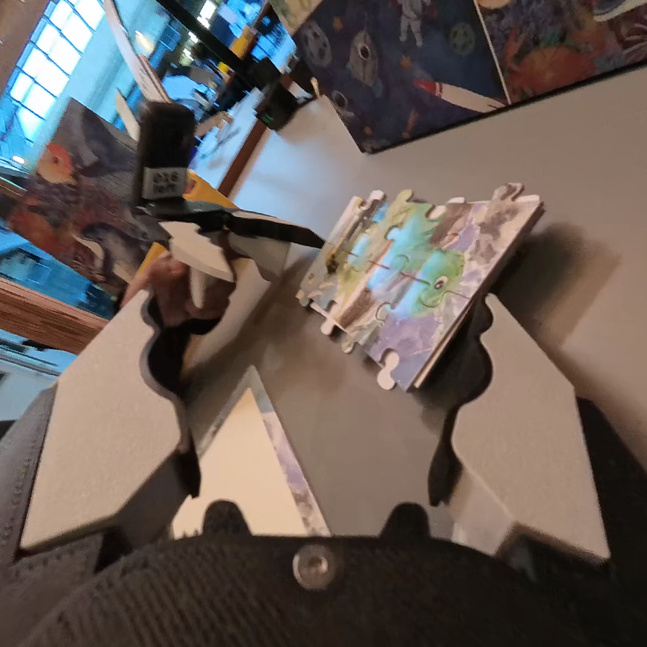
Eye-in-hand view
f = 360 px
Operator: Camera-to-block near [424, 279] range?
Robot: 7 inches
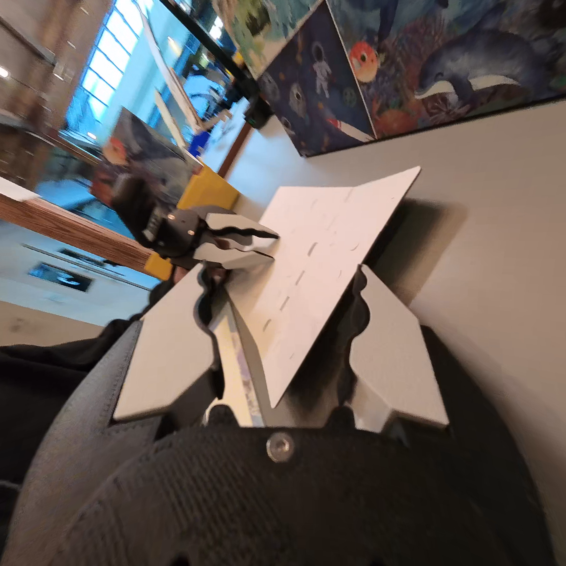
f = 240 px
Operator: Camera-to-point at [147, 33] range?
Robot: 39 inches
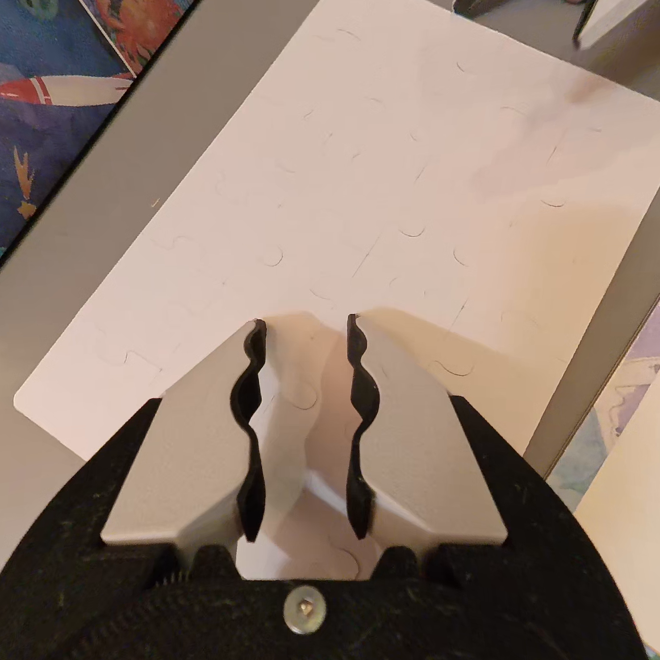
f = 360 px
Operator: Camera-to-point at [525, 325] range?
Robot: 6 inches
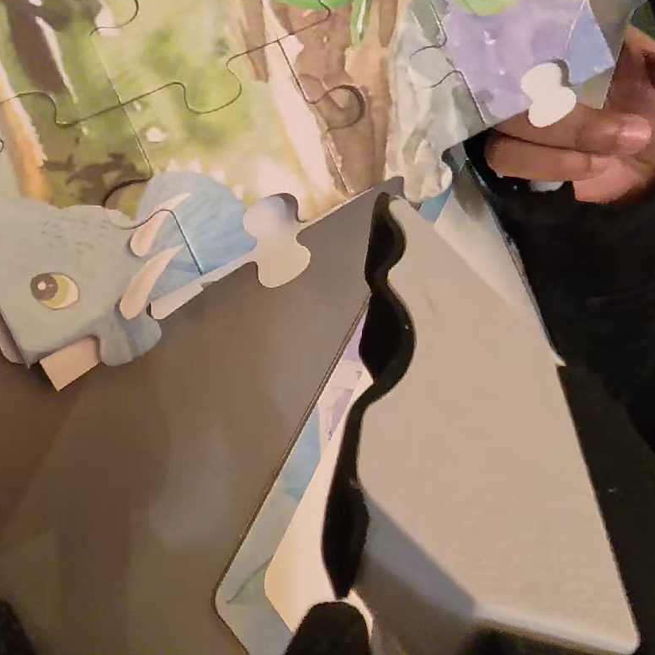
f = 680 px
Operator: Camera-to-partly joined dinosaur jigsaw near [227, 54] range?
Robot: 6 inches
